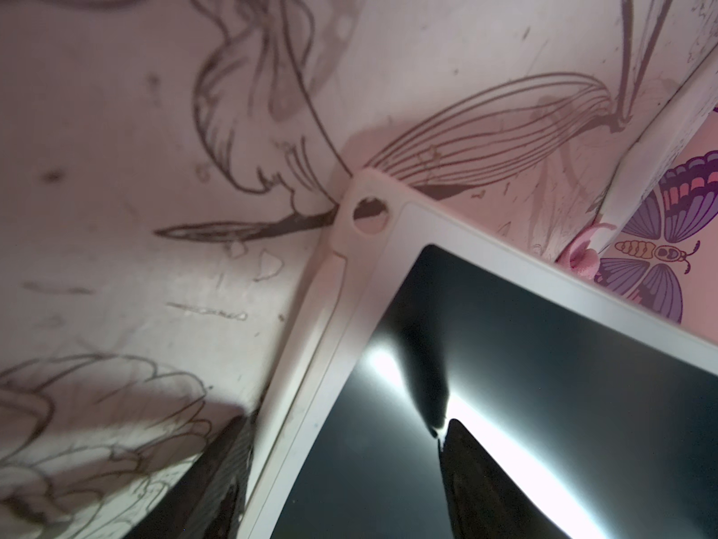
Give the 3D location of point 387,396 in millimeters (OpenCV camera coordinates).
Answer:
(8, 36, 92)

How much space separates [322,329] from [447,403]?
1.97 inches

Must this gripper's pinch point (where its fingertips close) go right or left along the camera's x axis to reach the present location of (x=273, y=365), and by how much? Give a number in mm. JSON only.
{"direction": "left", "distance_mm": 22}

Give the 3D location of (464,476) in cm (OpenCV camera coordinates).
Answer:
(2.7, 5.1, 8.1)

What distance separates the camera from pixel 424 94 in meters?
0.073

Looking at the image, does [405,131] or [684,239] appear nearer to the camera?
[405,131]

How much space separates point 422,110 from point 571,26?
0.068 m

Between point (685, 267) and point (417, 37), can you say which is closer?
point (417, 37)

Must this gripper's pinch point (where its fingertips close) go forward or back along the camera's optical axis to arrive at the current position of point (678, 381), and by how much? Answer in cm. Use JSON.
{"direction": "forward", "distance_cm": 2.0}

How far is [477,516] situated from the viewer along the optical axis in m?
0.078

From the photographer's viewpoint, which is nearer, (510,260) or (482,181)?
(510,260)

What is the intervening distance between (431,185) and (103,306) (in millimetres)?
85

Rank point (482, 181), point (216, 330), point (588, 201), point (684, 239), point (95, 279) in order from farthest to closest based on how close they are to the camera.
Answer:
point (684, 239) → point (588, 201) → point (482, 181) → point (216, 330) → point (95, 279)

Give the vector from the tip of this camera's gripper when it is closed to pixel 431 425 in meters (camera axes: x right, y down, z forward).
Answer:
(0.028, 0.000, 0.006)

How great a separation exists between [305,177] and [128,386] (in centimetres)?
5.6

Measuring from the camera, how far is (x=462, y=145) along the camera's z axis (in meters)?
0.094

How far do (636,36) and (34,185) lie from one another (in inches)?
8.20

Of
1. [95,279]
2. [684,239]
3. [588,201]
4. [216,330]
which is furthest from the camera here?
[684,239]

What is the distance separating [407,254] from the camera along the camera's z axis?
73 mm

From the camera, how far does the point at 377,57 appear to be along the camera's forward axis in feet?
0.196

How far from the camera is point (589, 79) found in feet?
0.419

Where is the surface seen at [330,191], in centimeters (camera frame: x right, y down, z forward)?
(-0.7, -1.7, 7.0)

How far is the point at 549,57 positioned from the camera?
0.326 feet

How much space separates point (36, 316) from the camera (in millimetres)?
45

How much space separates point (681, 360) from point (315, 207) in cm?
13.7

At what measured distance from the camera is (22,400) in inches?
1.97

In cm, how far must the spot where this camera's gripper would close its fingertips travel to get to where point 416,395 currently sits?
2.5
